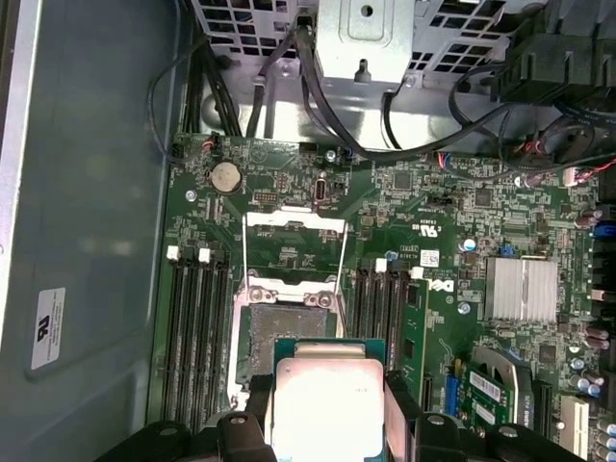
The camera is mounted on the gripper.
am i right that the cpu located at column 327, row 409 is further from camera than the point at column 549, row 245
nope
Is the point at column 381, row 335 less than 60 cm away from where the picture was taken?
yep
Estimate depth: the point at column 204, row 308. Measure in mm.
Maybe 258 mm.
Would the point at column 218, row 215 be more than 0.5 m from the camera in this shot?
nope
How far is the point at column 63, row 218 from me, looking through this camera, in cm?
About 15.2 cm from the camera.
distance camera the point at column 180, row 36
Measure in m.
It's 0.264 m away.
